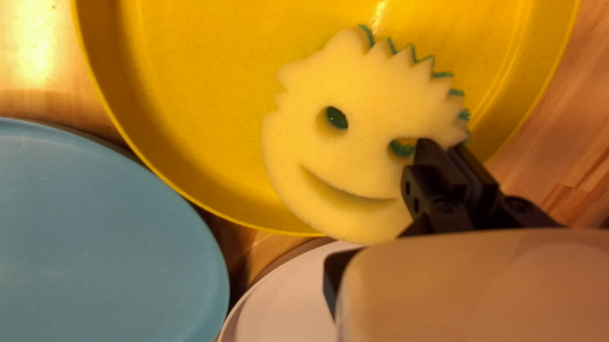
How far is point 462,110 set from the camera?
15.2 centimetres

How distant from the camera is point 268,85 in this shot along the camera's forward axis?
0.197 m

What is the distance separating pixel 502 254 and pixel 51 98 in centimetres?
22.6

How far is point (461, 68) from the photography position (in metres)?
0.206

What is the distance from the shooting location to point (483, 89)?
0.697 ft

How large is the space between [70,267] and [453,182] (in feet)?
0.852

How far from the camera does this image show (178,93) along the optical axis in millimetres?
193

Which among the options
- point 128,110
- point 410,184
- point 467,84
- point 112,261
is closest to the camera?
point 410,184

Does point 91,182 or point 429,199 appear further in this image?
point 91,182

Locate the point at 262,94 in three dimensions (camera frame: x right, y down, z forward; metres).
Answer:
(-0.023, -0.045, 0.199)

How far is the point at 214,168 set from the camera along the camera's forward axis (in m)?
0.217

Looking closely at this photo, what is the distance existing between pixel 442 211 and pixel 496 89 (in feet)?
0.471

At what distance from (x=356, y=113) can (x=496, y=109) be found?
0.118 metres

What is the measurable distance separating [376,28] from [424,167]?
93 mm

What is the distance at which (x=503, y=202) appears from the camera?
0.112 metres

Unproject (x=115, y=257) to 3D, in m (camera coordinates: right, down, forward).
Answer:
(-0.133, 0.063, 0.241)

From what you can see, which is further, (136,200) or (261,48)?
(136,200)

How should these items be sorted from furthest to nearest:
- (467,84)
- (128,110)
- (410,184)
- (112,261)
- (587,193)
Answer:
(587,193), (112,261), (467,84), (128,110), (410,184)

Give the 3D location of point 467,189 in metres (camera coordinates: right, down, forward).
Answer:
(0.058, 0.007, 0.117)

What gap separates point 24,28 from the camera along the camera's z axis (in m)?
0.172

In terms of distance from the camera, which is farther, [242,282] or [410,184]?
[242,282]

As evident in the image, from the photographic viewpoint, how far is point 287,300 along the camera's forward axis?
0.282 meters

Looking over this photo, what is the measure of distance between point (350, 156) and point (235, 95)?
82 millimetres
